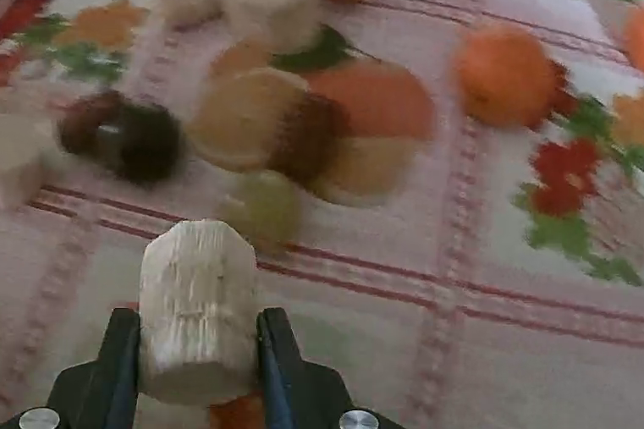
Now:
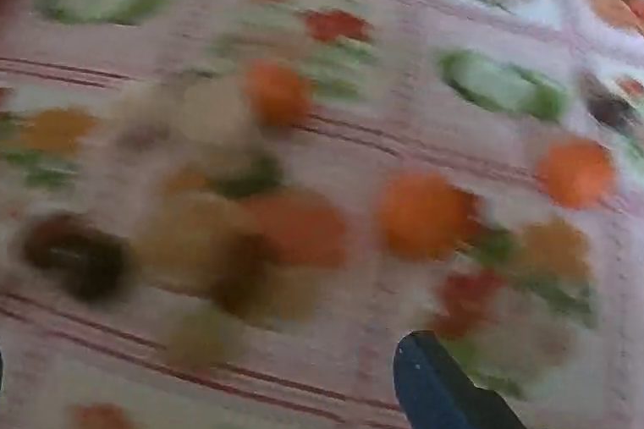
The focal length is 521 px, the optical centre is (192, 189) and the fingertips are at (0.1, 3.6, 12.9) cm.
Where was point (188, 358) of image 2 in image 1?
[253, 241]
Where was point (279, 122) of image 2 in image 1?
out of view
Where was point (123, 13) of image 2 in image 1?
out of view
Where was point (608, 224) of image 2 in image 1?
out of view
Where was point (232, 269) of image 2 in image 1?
[300, 145]
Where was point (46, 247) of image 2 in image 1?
[89, 128]
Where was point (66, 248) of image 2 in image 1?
[110, 124]
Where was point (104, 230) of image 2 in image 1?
[156, 113]
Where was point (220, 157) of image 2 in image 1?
[277, 25]
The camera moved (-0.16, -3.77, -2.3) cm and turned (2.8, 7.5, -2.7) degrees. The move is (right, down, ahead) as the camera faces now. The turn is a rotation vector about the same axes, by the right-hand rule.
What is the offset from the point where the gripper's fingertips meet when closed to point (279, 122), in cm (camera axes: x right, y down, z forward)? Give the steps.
In image 1: out of view, so can't triangulate
Depth by eye ~ 22.2 cm
Right of the camera = (x - centre x) * depth / focal length = (279 - 192) * 22.2 / 521 = 3.7 cm
Down from the camera = (y - centre y) * depth / focal length = (122 - 189) * 22.2 / 521 = -2.9 cm
From the fingertips = (right, down, depth) - fingertips = (3.7, -2.9, 22.2) - (0.1, 3.6, 12.9) = (3.6, -6.5, 9.3) cm
Between the fingers? no
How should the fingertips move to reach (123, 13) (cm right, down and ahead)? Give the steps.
In image 1: out of view, so can't triangulate
Depth by eye ~ 29.2 cm
Right of the camera ~ -4.0 cm
Down from the camera ~ -10.4 cm
From the fingertips = (right, down, depth) - fingertips = (-4.0, -10.4, 29.2) - (0.1, 3.6, 12.9) = (-4.1, -14.0, 16.3) cm
Between the fingers? no
